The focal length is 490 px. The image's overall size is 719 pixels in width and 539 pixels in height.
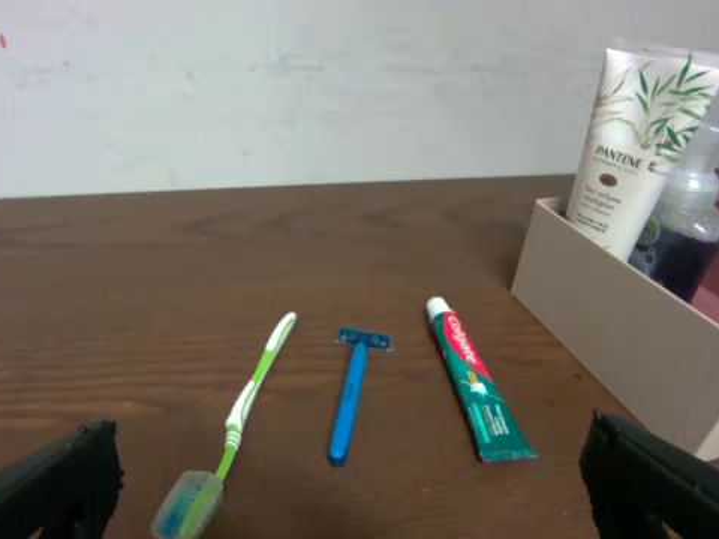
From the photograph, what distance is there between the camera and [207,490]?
24.9 cm

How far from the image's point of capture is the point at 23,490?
0.070m

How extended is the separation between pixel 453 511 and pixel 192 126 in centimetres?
47.6

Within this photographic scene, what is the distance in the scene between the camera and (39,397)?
1.014 feet

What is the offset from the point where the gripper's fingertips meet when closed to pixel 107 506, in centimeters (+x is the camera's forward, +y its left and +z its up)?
(0.0, 4.6, -1.4)

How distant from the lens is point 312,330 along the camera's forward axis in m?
0.382

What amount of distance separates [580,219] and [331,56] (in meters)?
0.335

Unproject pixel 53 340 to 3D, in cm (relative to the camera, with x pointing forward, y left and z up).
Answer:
(35.5, 23.0, -5.3)

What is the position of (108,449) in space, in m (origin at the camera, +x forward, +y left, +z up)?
(0.096, 0.051, -0.036)

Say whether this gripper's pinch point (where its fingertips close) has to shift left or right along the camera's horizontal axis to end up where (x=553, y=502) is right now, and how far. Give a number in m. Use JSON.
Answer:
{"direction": "right", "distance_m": 0.112}

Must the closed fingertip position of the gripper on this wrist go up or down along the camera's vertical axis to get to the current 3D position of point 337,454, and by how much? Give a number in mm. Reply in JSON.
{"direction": "down", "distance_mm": 72}

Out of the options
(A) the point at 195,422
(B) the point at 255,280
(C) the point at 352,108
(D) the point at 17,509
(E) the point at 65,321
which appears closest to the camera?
(D) the point at 17,509

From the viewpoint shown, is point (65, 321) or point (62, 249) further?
point (62, 249)

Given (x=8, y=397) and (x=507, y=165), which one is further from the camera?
(x=507, y=165)

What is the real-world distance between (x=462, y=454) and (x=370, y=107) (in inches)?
16.73

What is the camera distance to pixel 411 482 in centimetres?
27.6

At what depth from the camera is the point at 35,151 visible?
52.5cm

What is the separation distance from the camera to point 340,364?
0.352 meters

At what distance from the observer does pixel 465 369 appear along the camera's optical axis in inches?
13.05

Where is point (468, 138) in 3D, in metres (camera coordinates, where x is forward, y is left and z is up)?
(0.637, -0.140, 0.170)

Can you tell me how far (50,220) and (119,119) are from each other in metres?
0.133

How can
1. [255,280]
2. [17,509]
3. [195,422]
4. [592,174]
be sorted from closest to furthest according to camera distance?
[17,509] < [195,422] < [592,174] < [255,280]

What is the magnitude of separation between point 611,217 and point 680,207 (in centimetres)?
4.9

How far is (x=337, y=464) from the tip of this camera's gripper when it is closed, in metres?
0.202

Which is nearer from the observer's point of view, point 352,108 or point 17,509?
point 17,509

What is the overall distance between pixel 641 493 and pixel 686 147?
0.336 m

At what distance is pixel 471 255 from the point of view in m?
0.495
